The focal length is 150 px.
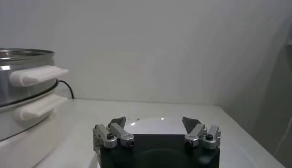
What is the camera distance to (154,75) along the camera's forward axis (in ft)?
2.042

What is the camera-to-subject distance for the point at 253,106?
655 millimetres

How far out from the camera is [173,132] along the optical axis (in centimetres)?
43.8

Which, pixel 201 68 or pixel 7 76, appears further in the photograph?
pixel 201 68

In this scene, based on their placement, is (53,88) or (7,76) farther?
(53,88)

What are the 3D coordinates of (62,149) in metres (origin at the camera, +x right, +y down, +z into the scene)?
(-0.201, 0.155, 0.351)

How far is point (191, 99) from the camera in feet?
2.138

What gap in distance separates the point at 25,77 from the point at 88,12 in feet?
1.377

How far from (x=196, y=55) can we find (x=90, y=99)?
0.484m

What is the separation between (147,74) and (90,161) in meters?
0.385

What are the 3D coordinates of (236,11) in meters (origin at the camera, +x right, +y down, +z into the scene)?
(0.326, -0.268, 0.543)

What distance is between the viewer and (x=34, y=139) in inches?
11.24

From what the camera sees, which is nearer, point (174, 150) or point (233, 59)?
point (174, 150)

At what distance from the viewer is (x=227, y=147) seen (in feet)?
1.181

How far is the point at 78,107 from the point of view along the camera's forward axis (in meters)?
0.572

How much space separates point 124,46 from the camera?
588mm

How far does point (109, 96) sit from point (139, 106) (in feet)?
0.492
